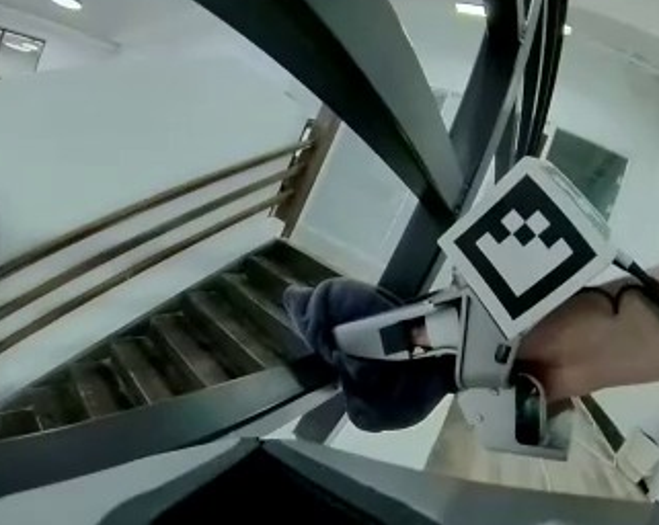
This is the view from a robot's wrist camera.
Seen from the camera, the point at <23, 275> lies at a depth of 98 centimetres.
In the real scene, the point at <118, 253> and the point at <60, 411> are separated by 91 centimetres, point to point.
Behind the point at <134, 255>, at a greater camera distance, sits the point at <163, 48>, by 232 centimetres.
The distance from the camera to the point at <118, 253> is 136 centimetres.
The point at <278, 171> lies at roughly 211 centimetres from the camera.
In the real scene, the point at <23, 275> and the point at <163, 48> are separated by 449 centimetres, point to point.
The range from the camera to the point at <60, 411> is 109 centimetres.
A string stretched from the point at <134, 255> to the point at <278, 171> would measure 112 centimetres.
